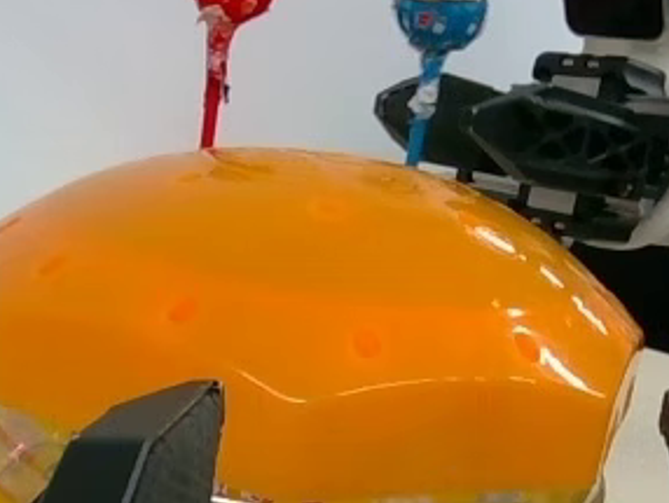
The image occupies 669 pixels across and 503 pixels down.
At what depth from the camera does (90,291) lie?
0.508 ft

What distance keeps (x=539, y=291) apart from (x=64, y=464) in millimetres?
115

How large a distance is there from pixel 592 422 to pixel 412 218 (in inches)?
2.01

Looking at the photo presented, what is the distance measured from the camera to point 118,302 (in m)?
0.15

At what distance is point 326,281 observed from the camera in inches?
5.96

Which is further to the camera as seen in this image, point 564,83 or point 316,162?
point 564,83

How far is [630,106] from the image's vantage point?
298 mm

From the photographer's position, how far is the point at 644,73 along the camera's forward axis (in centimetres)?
30.8

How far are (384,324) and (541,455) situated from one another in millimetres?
37

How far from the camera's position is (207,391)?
0.11 metres

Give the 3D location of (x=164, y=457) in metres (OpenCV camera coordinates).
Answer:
(-0.015, 0.018, 0.080)

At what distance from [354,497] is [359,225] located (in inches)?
2.01

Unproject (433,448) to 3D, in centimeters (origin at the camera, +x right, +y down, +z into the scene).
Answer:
(1.6, 3.2, 14.5)

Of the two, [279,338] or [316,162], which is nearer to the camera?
[279,338]

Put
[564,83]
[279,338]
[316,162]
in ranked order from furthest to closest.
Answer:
[564,83], [316,162], [279,338]

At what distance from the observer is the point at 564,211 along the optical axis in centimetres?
31.3

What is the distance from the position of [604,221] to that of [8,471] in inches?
8.45

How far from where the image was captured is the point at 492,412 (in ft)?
0.49

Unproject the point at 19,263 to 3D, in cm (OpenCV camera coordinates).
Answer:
(-5.6, 0.2, 16.8)

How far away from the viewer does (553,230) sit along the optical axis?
321 mm

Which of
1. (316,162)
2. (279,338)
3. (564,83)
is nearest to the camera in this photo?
(279,338)

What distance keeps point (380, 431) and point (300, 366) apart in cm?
1.6
